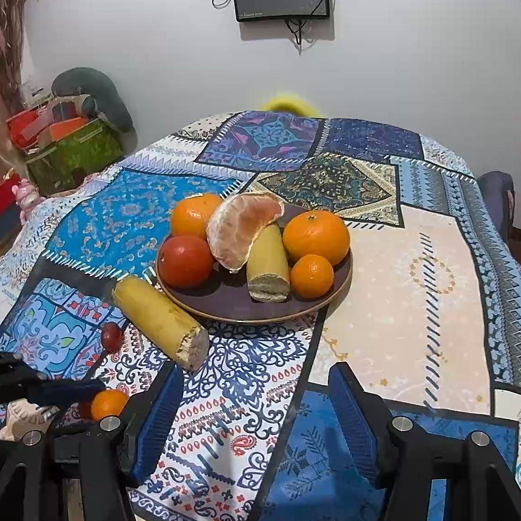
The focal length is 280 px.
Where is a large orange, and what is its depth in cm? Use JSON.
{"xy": [314, 231], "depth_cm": 24.4}
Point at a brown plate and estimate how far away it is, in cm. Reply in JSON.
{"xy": [222, 298], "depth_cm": 25.0}
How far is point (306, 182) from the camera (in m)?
0.381
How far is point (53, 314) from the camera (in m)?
0.260
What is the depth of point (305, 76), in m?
0.956
